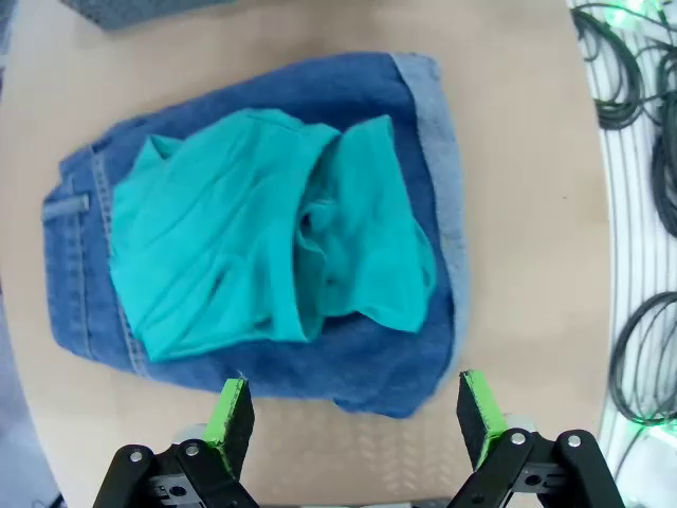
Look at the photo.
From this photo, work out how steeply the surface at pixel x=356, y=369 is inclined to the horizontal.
22 degrees
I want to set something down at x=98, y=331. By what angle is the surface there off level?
2 degrees
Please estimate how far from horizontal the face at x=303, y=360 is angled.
32 degrees
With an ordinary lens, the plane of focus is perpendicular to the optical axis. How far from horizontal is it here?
3 degrees
